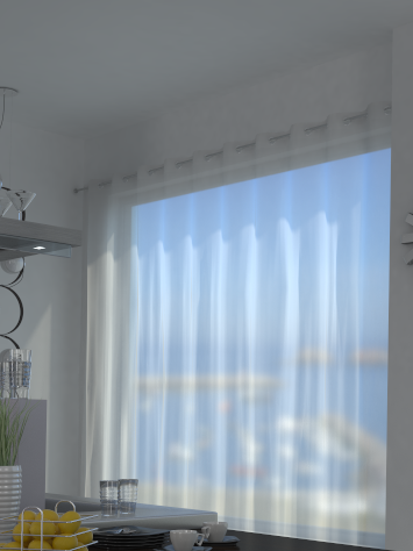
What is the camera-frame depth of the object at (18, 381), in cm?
328.4
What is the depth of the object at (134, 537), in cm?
317.1
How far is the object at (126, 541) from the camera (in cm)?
317.1
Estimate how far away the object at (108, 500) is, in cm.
355.6
